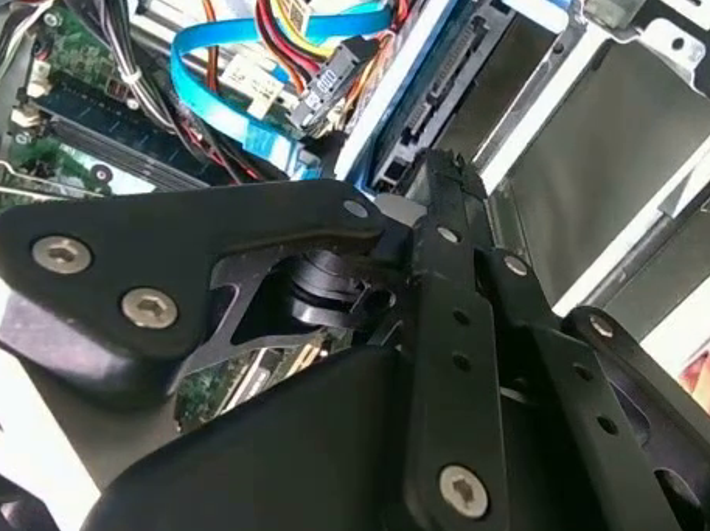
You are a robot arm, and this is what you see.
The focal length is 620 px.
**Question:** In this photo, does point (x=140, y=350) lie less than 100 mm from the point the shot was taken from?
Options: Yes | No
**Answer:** Yes

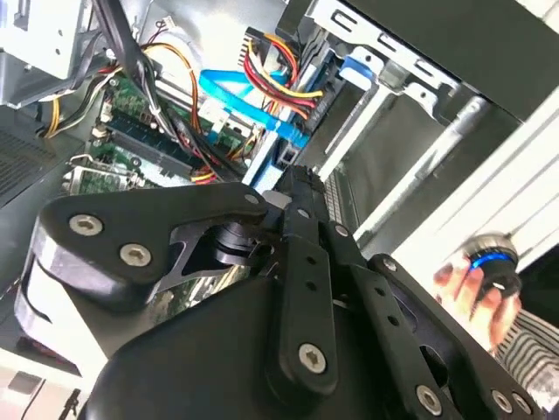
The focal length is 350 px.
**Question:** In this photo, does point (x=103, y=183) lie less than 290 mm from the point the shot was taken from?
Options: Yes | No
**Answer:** No

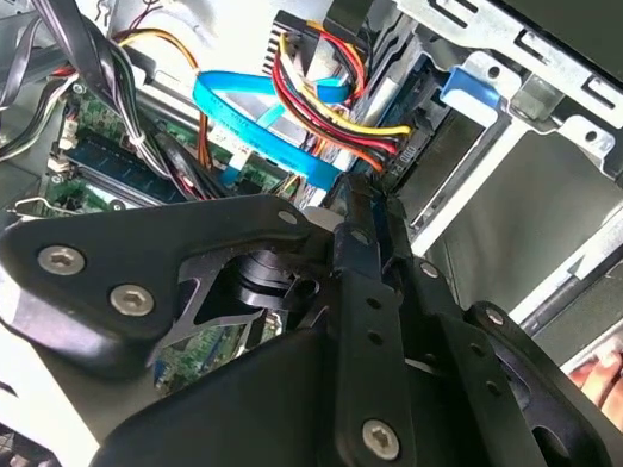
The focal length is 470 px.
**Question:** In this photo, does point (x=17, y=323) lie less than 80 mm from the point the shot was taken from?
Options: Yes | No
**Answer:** Yes

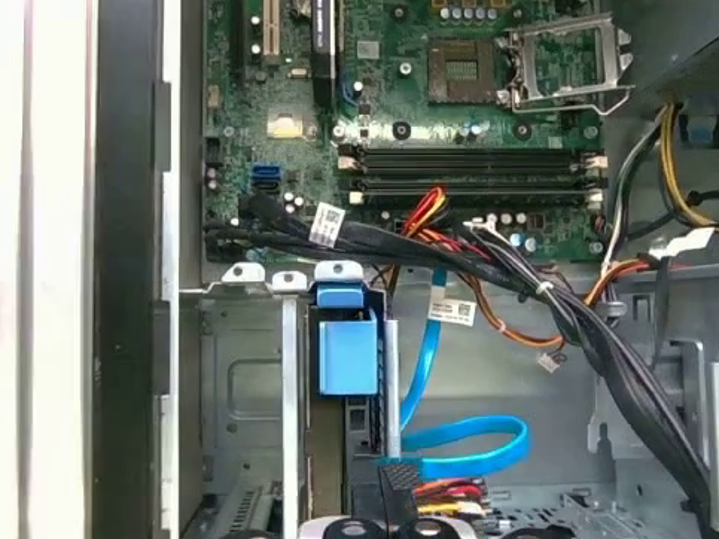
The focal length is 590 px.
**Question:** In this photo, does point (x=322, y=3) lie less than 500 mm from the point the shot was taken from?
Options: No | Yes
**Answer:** Yes

